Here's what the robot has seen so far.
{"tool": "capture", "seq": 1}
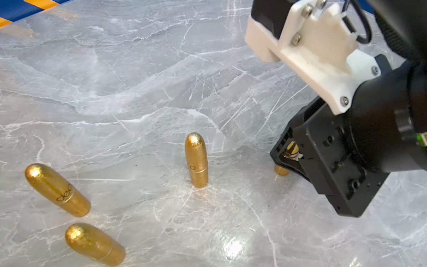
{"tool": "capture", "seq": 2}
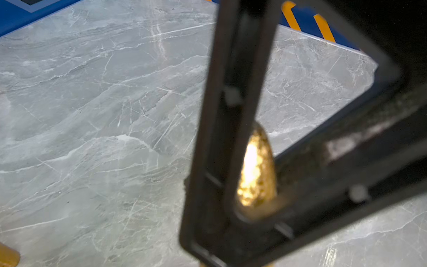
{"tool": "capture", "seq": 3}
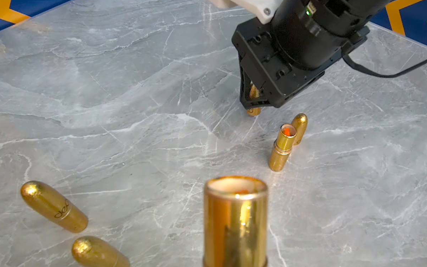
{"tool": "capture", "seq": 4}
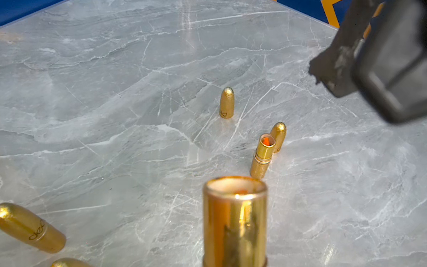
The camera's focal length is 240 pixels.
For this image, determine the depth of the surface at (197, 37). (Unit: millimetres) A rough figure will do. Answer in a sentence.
The camera sees the surface at (197, 37) at a depth of 429 millimeters.
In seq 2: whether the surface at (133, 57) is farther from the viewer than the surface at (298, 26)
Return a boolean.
False
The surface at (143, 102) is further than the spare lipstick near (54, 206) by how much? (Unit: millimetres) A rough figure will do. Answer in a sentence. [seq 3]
From the viewpoint, the surface at (143, 102) is farther than the spare lipstick near (54, 206) by approximately 135 millimeters.
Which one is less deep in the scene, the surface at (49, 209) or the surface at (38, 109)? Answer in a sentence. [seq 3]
The nearer to the camera, of the surface at (49, 209) and the surface at (38, 109), is the surface at (49, 209).
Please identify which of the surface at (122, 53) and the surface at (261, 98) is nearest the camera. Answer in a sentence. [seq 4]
Of the surface at (122, 53) and the surface at (261, 98), the one in front from the camera's view is the surface at (261, 98).
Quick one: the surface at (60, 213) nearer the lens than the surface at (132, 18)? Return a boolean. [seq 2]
True
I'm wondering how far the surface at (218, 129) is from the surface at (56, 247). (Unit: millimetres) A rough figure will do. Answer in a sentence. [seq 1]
A straight line from the surface at (56, 247) to the surface at (218, 129) would be 194 millimeters long.
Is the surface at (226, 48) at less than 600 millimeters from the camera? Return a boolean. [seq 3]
True
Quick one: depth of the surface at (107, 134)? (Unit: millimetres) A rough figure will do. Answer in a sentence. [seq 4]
The range from the camera to the surface at (107, 134) is 302 millimeters.
